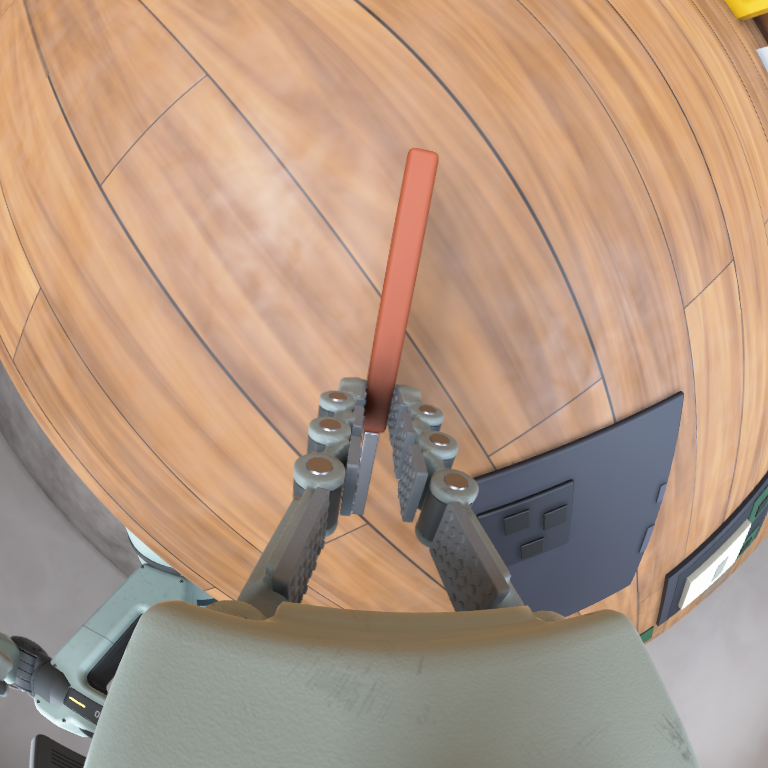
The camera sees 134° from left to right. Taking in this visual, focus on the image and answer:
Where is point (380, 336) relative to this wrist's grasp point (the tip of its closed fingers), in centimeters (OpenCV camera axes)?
(0.1, -3.7, -0.1)

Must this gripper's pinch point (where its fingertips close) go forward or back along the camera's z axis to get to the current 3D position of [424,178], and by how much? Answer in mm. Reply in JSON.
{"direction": "back", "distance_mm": 27}

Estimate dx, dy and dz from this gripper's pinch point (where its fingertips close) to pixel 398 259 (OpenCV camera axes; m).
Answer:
(0.009, -0.070, -0.013)

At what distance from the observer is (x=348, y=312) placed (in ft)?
0.682

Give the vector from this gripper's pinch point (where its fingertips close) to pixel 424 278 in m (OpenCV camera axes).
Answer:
(0.029, -0.083, 0.053)

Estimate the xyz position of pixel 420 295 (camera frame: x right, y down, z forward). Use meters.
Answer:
(0.024, -0.057, 0.206)

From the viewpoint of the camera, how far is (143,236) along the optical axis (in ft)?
0.580

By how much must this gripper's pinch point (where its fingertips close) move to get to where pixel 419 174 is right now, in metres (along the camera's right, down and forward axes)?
(0.018, -0.106, -0.027)

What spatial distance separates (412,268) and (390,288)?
0.043 feet

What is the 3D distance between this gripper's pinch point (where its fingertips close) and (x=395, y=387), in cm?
2.0

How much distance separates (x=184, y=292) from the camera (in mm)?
195

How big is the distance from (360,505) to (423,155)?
187 millimetres

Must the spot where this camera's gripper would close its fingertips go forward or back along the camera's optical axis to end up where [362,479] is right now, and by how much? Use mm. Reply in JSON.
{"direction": "forward", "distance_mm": 30}

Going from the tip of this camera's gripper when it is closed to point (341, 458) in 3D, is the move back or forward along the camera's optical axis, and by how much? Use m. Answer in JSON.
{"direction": "back", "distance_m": 0.045}

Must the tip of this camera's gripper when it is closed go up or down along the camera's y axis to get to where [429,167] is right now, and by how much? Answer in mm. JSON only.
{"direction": "up", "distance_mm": 110}

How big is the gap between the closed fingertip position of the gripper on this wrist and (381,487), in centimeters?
13.1

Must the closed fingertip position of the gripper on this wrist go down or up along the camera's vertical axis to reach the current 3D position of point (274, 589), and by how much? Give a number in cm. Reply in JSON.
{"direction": "down", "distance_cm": 2.6}

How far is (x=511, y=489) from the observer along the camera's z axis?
0.259 metres

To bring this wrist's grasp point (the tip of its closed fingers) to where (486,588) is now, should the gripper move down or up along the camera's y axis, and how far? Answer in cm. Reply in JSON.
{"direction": "down", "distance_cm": 3.0}
